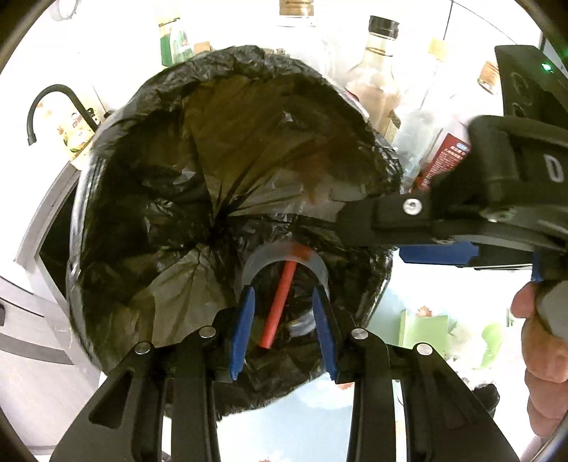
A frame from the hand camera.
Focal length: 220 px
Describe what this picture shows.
A gripper with blue-tipped fingers is in front of an open black plastic bag holding a thin red stick and a clear curved item, with glass bottles behind it and a person's hand at the right edge.
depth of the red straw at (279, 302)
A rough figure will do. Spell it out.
twenty-two centimetres
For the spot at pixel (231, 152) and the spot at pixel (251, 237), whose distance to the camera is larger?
the spot at pixel (251, 237)
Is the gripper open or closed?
It is open.
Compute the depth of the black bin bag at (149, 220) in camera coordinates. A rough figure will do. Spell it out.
fifteen centimetres
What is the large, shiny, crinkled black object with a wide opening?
It is a black plastic bin bag.
